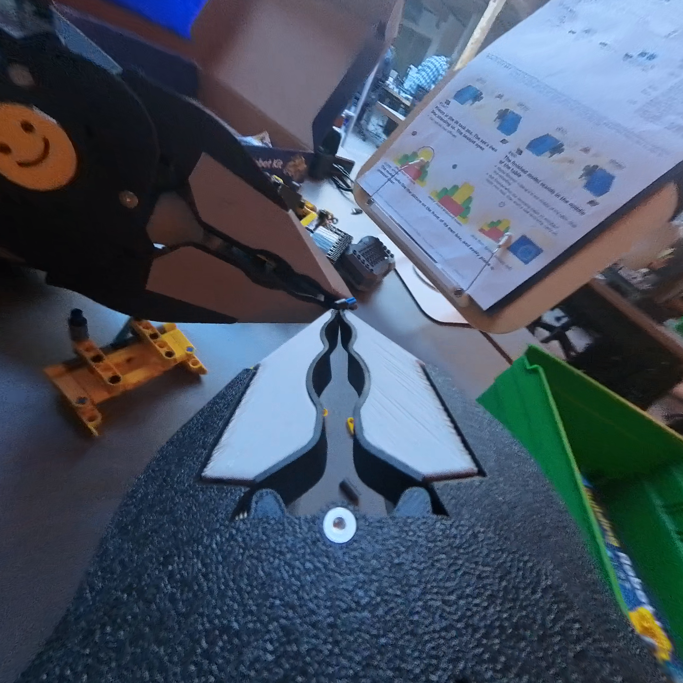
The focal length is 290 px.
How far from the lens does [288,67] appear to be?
0.525 meters

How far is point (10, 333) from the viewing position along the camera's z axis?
18.1 cm

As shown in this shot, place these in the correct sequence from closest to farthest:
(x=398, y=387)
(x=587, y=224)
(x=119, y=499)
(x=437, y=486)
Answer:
(x=437, y=486), (x=398, y=387), (x=119, y=499), (x=587, y=224)

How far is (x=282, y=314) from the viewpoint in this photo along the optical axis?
5.91 inches

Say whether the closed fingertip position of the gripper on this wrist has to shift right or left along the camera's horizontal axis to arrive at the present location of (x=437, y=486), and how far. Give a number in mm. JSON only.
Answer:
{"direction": "right", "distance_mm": 21}

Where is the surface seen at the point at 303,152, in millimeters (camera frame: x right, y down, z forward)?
(-65, -322, 487)

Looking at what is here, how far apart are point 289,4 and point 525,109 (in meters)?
0.491

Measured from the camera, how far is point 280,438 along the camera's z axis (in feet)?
0.237

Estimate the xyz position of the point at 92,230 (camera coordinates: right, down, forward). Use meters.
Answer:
(-0.096, -0.043, 0.111)

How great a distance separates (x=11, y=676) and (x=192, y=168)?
20.8 cm

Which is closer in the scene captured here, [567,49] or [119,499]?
[119,499]

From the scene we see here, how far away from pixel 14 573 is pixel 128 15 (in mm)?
822

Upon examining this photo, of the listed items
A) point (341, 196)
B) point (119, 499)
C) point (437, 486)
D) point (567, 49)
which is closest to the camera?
point (437, 486)

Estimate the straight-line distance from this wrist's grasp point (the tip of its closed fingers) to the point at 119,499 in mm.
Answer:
154

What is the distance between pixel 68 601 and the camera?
125 millimetres

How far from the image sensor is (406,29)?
4.994m

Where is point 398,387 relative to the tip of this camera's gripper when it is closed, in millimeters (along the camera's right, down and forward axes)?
(18, 28, -64)

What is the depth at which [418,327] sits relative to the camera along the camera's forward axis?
404 mm

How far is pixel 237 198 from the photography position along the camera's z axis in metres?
0.127

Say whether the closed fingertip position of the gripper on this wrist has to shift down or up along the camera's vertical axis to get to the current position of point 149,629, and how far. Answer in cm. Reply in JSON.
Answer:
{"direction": "down", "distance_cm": 5.4}

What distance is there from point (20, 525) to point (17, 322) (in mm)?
127

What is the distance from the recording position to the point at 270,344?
26.7 cm

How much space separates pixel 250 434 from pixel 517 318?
358 mm

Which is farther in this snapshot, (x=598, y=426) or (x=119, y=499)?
(x=598, y=426)

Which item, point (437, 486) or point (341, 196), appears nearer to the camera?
point (437, 486)

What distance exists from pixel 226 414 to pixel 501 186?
0.424m

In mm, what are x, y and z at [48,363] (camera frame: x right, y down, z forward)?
(-184, 14, 180)
